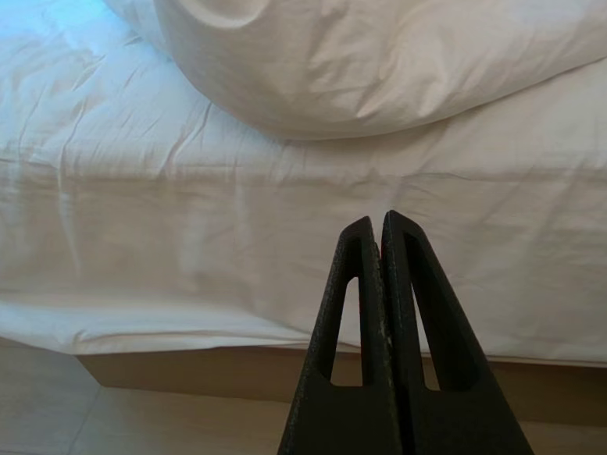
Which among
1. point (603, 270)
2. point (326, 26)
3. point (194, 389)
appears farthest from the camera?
point (194, 389)

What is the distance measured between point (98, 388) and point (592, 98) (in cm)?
86.5

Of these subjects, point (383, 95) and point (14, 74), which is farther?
point (14, 74)

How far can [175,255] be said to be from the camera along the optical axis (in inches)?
20.73

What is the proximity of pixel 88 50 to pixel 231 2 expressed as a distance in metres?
0.310

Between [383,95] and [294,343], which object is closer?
[383,95]

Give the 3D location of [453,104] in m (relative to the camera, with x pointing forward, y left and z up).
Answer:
(0.384, -0.112, 0.092)

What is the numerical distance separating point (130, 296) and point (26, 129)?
200 millimetres

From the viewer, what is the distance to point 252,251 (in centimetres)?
49.2

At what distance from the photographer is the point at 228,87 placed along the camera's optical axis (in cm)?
36.6

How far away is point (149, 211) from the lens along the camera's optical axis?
494 mm

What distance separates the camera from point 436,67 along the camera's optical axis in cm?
39.0

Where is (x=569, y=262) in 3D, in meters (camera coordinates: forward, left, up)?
(0.425, -0.228, -0.030)

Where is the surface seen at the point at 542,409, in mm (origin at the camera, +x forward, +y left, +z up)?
(727, -355, -271)

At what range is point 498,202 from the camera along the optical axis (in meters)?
0.410

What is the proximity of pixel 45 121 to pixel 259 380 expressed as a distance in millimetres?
469

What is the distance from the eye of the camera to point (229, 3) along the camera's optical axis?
1.057 feet

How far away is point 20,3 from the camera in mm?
698

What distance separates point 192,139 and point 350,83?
0.164 metres

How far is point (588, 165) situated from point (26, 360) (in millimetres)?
984

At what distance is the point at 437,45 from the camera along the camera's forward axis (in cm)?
40.5

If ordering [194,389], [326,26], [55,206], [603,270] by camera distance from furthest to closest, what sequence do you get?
[194,389] > [55,206] > [603,270] > [326,26]
